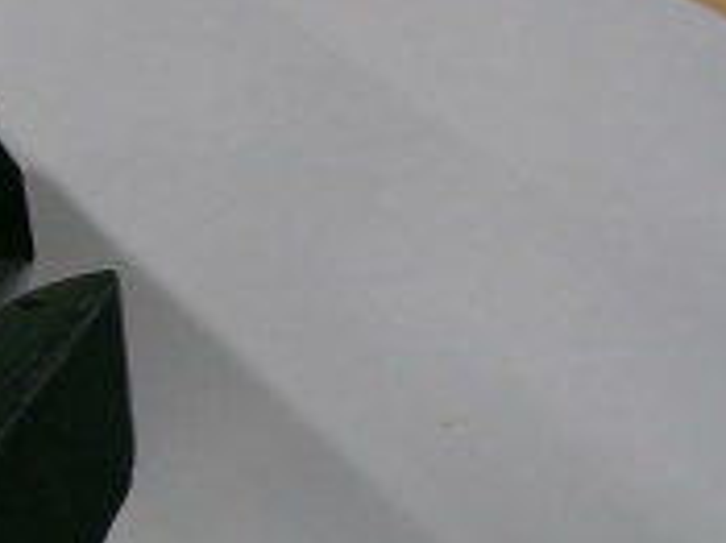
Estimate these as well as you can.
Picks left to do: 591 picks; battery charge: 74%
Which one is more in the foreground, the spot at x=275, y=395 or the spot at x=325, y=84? the spot at x=275, y=395
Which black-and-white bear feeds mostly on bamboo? The giant panda
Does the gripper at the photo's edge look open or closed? It looks open, with a gap between the two dark fingers.
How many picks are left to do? 591 picks
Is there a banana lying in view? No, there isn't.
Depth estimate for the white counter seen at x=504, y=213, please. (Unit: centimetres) around 34 cm
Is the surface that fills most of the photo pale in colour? Yes, it is pale.
